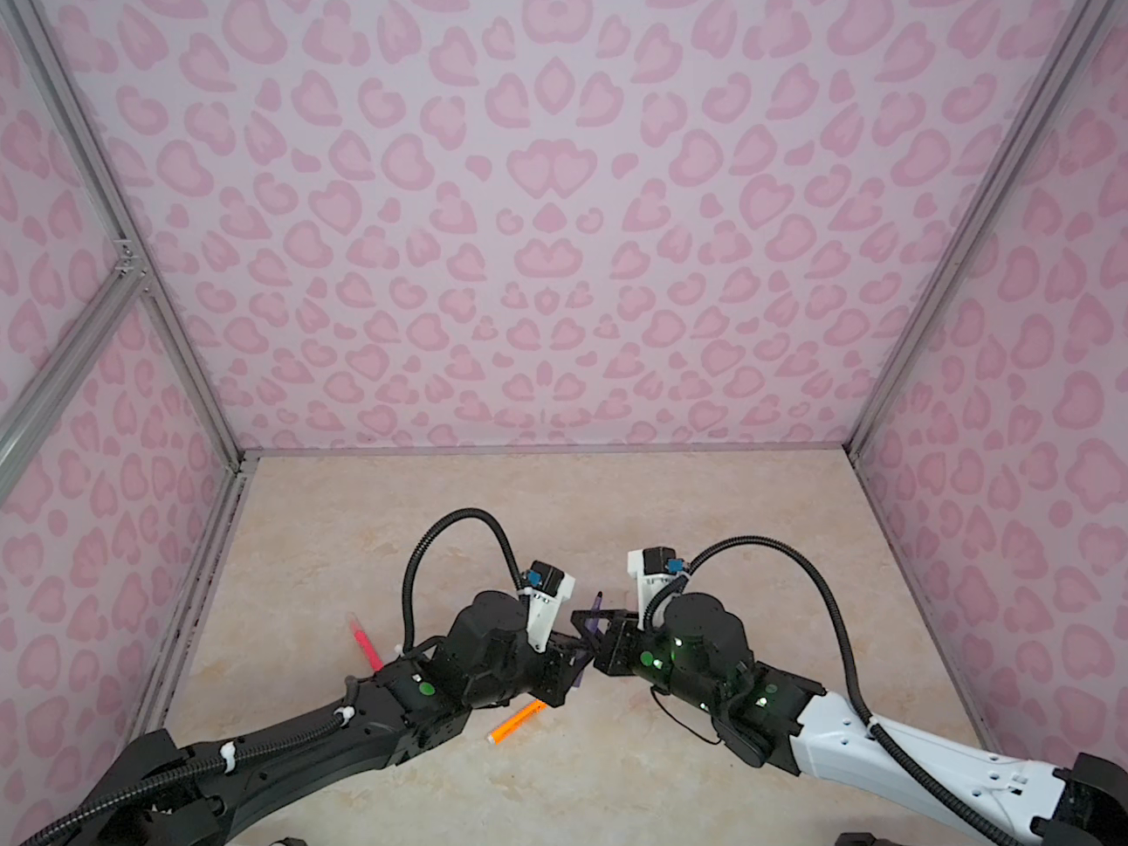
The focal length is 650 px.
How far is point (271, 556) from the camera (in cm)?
108.4
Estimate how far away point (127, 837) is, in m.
0.448
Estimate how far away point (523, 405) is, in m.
1.185
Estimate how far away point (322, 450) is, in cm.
126.1
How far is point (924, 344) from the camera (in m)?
1.056
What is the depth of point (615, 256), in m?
0.984
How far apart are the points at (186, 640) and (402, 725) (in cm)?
61.1
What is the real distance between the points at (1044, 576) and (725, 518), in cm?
43.3
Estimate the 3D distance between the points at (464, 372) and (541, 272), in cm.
22.6
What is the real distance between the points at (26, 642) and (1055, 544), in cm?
128.0
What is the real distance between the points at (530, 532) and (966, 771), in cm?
72.2
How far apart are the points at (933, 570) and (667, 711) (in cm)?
65.4
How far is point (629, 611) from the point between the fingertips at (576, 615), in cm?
9.2
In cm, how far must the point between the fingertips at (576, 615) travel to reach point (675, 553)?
14.7
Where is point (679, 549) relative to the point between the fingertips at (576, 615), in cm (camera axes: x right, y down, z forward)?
10.8, -8.5, -6.8
